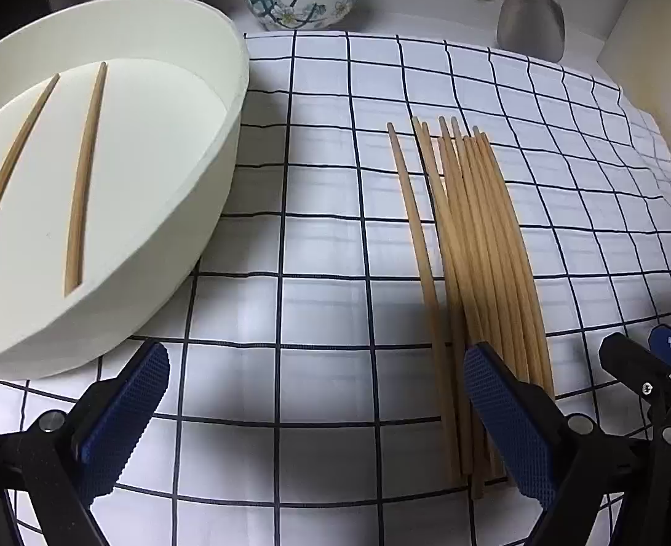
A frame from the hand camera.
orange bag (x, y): not in the image
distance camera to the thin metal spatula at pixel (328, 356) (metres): thin metal spatula not visible
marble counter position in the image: marble counter not found
